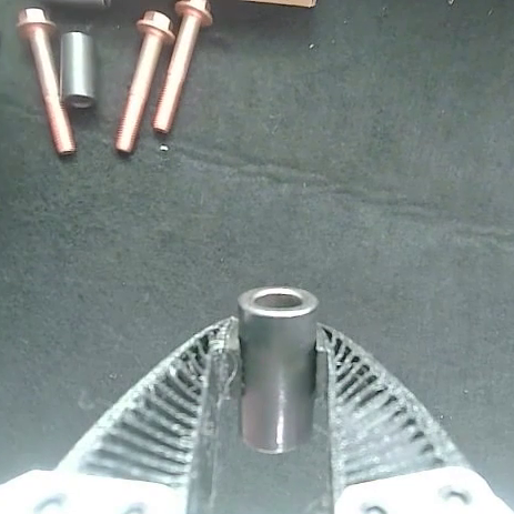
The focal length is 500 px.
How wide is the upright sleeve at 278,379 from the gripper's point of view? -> 19 mm
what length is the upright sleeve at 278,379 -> 42 mm
